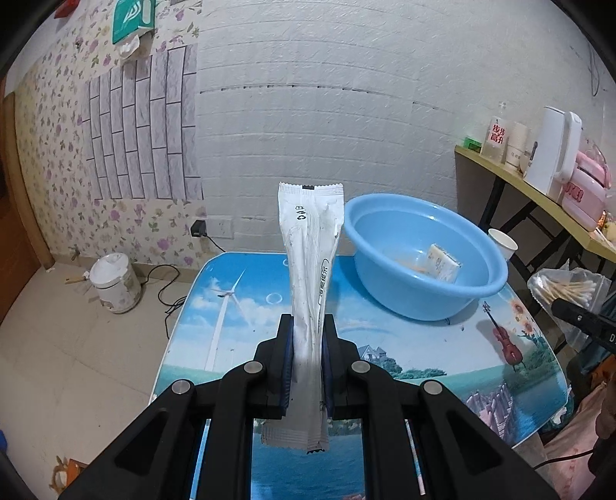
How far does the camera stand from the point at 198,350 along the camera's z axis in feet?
0.78

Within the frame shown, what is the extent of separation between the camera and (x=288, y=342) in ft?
0.31

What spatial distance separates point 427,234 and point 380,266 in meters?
0.23

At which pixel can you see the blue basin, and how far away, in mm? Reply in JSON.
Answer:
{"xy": [424, 261], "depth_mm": 385}

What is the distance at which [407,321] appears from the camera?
0.29 metres

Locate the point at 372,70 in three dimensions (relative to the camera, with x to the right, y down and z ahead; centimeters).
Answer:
(19.9, -57.5, 52.5)

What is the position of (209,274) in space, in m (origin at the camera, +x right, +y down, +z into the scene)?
(-0.151, 0.021, 0.344)

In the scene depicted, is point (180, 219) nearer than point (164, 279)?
Yes

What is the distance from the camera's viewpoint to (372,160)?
71.4cm

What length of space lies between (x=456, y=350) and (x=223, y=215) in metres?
0.85

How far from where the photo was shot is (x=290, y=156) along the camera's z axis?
71.8cm

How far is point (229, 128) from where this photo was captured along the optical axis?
656 millimetres

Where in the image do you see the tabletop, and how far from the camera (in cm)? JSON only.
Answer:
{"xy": [385, 346], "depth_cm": 25.8}

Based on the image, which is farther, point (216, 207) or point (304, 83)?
point (216, 207)

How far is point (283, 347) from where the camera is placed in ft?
0.29

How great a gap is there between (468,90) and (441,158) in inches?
11.49

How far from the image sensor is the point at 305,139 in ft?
2.24

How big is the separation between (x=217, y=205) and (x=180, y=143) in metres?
0.28

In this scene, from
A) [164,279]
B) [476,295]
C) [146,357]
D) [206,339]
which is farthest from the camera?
[164,279]
